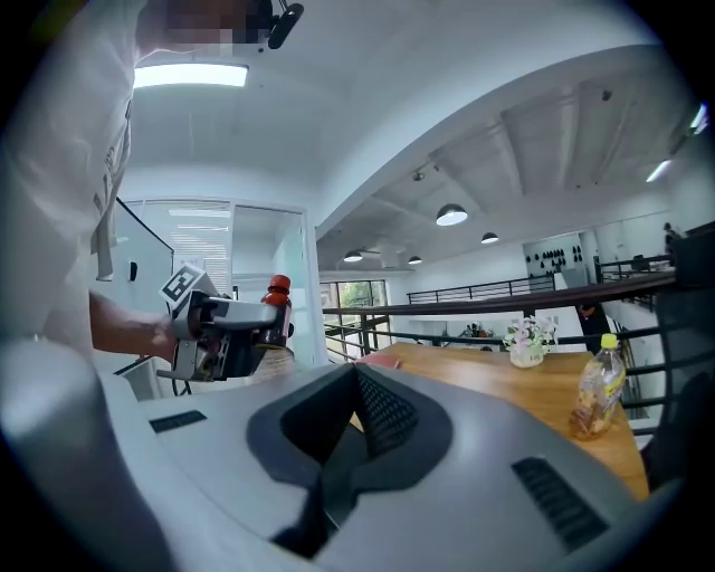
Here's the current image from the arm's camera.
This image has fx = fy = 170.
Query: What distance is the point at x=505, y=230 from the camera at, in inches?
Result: 172 in
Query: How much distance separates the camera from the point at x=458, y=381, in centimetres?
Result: 48 cm
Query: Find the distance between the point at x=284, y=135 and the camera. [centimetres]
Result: 198 cm
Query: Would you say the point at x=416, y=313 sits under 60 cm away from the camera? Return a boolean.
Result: False
